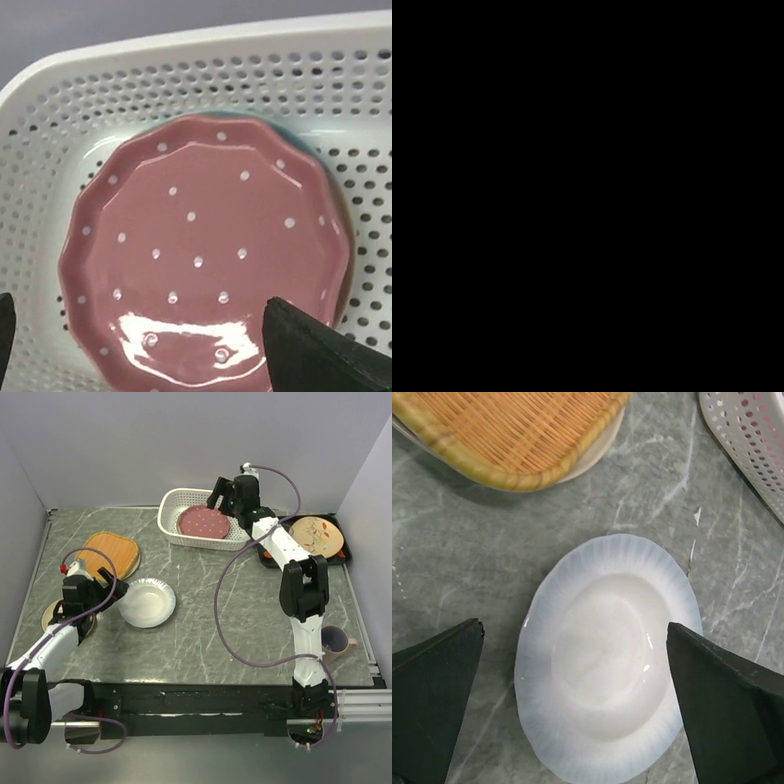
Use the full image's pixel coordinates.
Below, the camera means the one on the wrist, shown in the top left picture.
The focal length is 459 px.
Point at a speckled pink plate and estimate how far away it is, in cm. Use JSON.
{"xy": [204, 246], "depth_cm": 30.5}
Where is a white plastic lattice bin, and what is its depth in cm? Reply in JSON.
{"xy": [236, 37], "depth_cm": 25.7}
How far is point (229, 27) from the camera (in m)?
0.26
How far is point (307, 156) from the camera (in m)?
0.27
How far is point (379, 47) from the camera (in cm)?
23.2
